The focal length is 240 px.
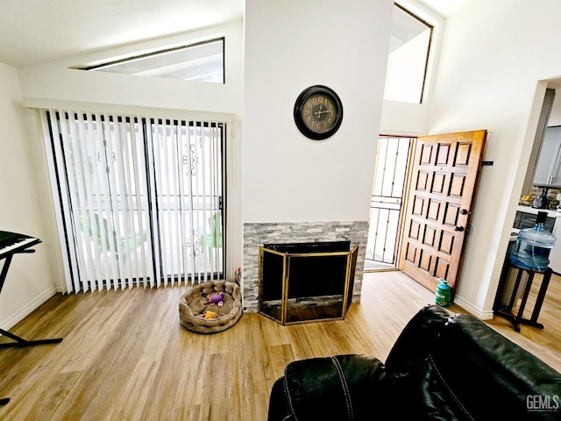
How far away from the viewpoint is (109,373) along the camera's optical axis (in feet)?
5.77

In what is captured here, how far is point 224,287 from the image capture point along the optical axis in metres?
2.78

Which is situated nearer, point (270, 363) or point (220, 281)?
point (270, 363)

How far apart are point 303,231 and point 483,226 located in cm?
195

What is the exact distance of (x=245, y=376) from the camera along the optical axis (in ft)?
5.83

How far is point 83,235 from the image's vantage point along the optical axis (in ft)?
8.54

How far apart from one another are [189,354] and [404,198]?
336 cm

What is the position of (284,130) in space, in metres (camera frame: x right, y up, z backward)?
(0.04, 0.76, -2.25)

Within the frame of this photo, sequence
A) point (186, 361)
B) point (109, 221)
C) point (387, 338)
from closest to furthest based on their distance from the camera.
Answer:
point (186, 361)
point (387, 338)
point (109, 221)

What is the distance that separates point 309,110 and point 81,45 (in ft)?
7.13

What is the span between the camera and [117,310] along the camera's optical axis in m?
2.45

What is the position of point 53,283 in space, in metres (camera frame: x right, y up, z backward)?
(-2.54, -0.82, -2.64)

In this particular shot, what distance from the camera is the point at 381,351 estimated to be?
2061 mm

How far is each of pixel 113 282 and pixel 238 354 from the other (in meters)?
1.89

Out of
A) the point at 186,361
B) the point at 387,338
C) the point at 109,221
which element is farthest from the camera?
the point at 109,221

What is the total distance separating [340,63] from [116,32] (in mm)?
2071

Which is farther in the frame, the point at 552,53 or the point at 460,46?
the point at 460,46

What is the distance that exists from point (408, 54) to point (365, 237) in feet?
8.93

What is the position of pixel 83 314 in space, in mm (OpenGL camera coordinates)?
(-1974, -1042, -2363)

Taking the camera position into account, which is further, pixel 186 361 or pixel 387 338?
pixel 387 338

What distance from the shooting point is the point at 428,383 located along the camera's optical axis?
1039 millimetres

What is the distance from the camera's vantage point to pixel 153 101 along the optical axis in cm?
251

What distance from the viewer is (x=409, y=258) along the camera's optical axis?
3.43 meters
